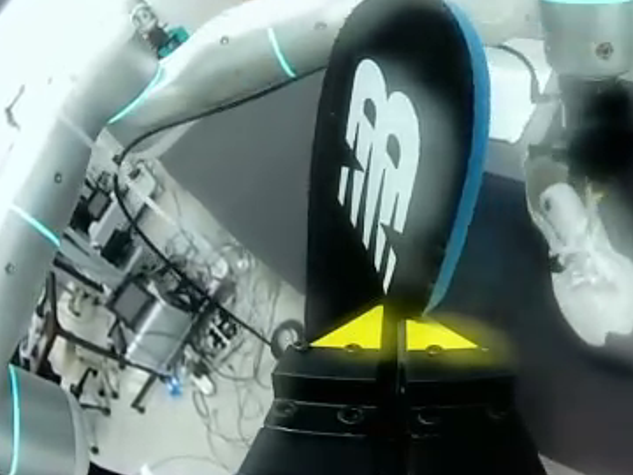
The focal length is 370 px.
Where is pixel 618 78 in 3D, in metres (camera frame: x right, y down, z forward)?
(0.272, -0.139, 0.233)

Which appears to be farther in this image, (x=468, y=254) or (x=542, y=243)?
(x=468, y=254)

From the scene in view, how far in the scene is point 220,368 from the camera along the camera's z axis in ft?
6.013

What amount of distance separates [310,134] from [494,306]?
0.671 meters

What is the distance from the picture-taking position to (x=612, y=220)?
444 millimetres

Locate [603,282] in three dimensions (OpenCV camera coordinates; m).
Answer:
(0.318, 0.067, 0.329)

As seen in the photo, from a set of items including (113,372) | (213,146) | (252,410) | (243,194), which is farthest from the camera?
(113,372)

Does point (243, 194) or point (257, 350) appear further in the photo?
point (257, 350)

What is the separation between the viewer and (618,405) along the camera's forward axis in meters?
0.338

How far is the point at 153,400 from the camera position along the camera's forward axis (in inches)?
79.08

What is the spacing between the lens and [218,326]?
1907 millimetres

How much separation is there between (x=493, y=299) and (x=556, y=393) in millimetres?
180

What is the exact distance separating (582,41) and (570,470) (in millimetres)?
532

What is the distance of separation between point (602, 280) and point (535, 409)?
0.684ft

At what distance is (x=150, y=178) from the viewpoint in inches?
129.08

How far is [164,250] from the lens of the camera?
2508 millimetres

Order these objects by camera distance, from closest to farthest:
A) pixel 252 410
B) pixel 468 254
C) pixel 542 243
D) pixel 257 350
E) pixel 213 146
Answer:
pixel 542 243
pixel 468 254
pixel 213 146
pixel 252 410
pixel 257 350

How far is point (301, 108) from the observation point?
106.9cm

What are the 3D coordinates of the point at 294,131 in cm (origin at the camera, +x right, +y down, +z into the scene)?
(-6.8, -29.8, 102.8)

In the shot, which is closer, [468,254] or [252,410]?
[468,254]

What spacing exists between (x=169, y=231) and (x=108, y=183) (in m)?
1.352

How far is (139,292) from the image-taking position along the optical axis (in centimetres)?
180.0

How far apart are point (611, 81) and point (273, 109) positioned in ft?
3.447
